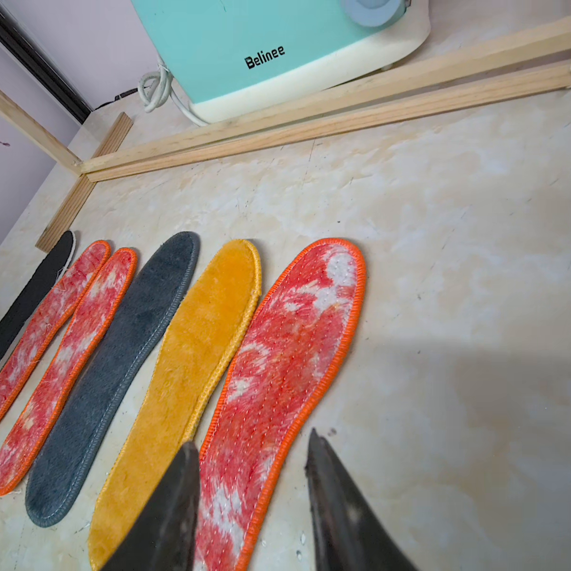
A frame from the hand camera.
How far must the fingertips go to be at the mint-green toaster (millimeters)? No need to be exact. Number only. 347
